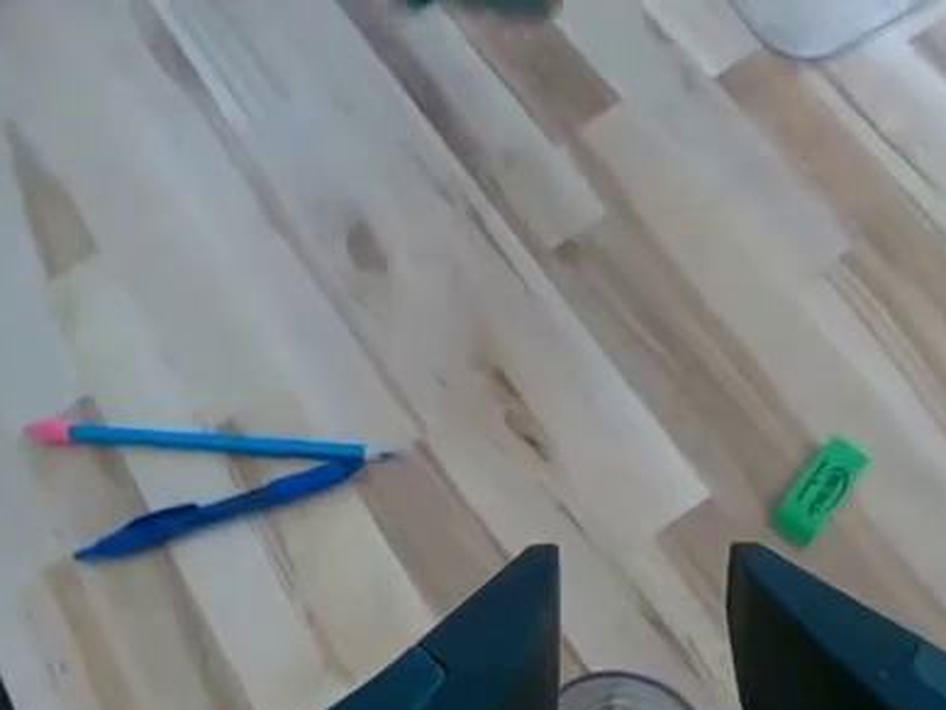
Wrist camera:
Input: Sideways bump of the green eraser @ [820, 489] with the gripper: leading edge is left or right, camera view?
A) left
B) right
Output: B) right
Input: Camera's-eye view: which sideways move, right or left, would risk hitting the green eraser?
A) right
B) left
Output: A) right
